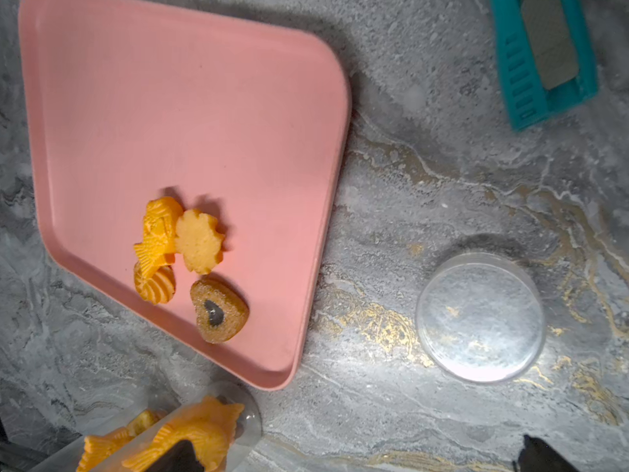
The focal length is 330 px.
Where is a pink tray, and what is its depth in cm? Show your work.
Pixel: (195, 105)
Edge pixels: (136, 312), (194, 11)
Span in the image = √((194 - 136)² + (312 - 11)²) = 307 px
Physical span ≈ 22.7 cm
Distance = focal length · physical span / span in the image = 330 · 22.7 / 307 = 24.4 cm
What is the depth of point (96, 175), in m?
0.289
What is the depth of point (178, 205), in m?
0.251
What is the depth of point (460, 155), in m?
0.170
